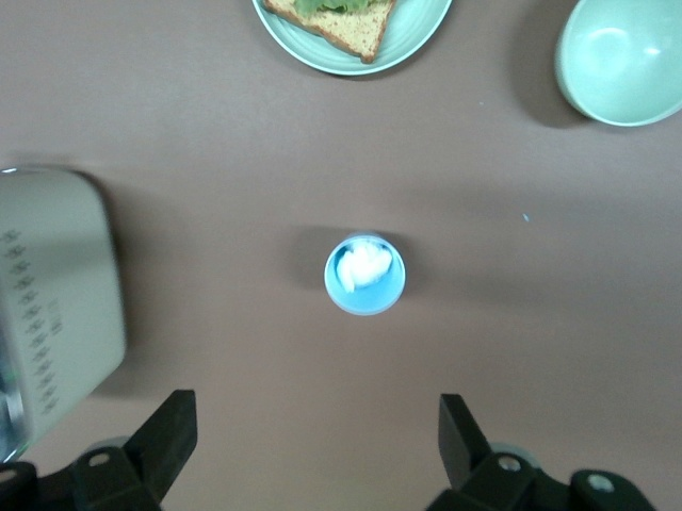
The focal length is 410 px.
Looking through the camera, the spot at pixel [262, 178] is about 0.452 m away.
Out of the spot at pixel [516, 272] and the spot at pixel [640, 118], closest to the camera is the spot at pixel [640, 118].
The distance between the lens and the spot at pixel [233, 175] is 0.453 m.
